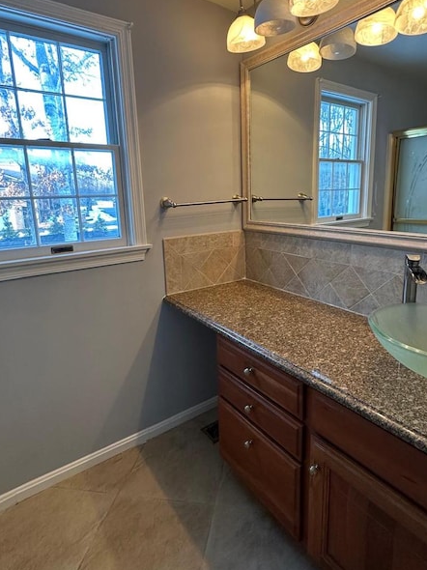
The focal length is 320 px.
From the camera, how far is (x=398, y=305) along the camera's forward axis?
1.17 m

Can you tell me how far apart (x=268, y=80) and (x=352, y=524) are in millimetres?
2061

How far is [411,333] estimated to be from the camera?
1.12 metres

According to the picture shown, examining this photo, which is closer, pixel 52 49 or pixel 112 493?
pixel 52 49

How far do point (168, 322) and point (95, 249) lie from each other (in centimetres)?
60

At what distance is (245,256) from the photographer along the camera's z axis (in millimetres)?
2142

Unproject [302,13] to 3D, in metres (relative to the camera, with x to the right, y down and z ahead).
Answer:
(0.34, -1.03, 1.10)

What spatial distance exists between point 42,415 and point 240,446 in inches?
38.4

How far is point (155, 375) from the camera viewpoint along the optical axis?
2.02m

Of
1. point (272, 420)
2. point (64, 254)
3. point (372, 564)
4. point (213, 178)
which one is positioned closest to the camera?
point (372, 564)

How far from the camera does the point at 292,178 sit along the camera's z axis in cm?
184

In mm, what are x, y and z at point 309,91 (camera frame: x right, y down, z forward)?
(513, -1032, 1587)

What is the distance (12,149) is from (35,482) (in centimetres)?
160

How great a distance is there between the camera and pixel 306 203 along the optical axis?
175 cm

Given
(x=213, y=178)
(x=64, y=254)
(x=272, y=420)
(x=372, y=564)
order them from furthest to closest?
1. (x=213, y=178)
2. (x=64, y=254)
3. (x=272, y=420)
4. (x=372, y=564)

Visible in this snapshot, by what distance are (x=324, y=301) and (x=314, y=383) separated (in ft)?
2.39

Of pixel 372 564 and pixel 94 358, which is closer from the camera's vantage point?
pixel 372 564

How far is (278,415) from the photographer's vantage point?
1.26 m

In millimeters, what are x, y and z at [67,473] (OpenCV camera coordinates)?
(-747, 964, 1869)

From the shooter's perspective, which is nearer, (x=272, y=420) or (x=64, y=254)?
(x=272, y=420)

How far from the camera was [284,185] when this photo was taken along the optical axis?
6.18ft

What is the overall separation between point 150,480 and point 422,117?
211cm

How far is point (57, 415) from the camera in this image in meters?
1.77
